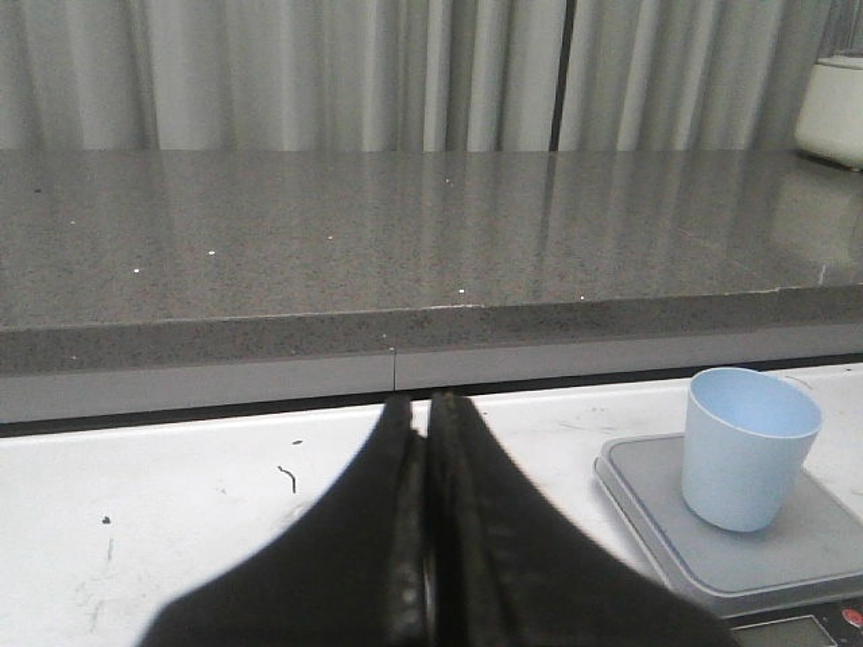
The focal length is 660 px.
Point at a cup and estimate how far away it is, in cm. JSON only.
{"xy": [726, 468], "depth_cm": 39.9}
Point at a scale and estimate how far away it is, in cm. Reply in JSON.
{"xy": [784, 582], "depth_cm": 38.9}
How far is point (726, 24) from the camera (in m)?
1.21
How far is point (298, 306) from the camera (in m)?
0.56
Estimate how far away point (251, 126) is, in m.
1.12
